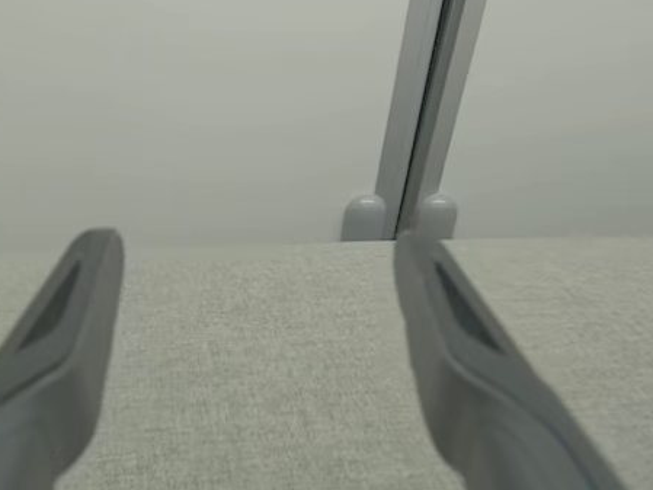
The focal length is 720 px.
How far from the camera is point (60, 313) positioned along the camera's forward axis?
0.086 meters

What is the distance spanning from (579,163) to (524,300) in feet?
1.367

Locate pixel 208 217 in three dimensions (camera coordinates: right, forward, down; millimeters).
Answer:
(-105, 630, -24)

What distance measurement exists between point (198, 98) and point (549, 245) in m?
0.309

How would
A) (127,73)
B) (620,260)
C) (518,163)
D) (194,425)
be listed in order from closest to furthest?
(194,425)
(620,260)
(127,73)
(518,163)

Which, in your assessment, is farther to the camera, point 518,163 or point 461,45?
point 518,163

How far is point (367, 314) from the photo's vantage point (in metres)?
0.300

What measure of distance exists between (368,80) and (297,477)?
1.432 ft

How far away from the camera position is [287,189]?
635mm

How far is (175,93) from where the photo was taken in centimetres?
56.1

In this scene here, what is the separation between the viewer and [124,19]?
0.519 meters

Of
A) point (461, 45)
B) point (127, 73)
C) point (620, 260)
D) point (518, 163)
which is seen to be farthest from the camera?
point (518, 163)

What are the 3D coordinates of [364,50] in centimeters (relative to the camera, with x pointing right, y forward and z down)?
(3.1, 58.1, -16.0)

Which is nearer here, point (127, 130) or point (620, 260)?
point (620, 260)

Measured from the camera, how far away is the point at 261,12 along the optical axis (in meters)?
0.542

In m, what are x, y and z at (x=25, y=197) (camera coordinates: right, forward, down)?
(-0.250, 0.576, -0.039)

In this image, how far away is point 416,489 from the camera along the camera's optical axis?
0.713 feet

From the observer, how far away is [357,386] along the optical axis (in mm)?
256

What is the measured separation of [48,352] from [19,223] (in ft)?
1.838

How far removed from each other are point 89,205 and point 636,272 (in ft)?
1.399

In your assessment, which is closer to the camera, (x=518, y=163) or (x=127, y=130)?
(x=127, y=130)

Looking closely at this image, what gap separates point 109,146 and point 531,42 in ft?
1.209

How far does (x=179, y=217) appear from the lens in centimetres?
62.2
